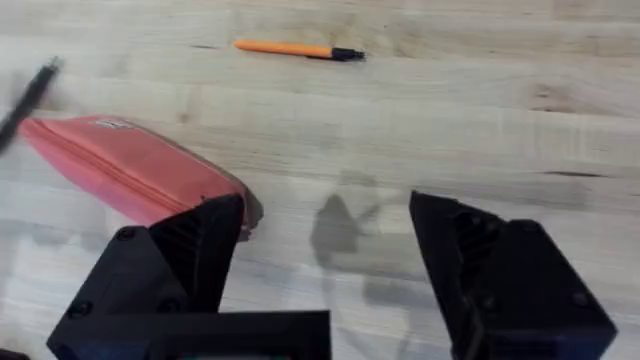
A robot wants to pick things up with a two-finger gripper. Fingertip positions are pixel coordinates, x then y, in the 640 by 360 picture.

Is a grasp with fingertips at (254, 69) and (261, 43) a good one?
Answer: No

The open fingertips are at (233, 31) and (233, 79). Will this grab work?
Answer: No

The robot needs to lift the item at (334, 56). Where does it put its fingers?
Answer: [[296, 65], [302, 38]]

